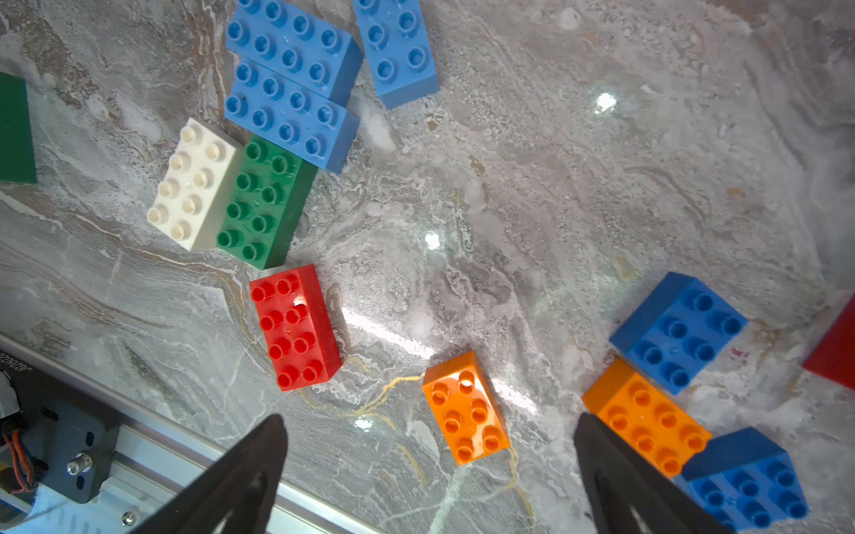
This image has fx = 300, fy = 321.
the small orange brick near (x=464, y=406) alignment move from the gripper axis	0.019 m to the right / 0.052 m down
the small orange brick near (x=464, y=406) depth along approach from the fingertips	0.052 m
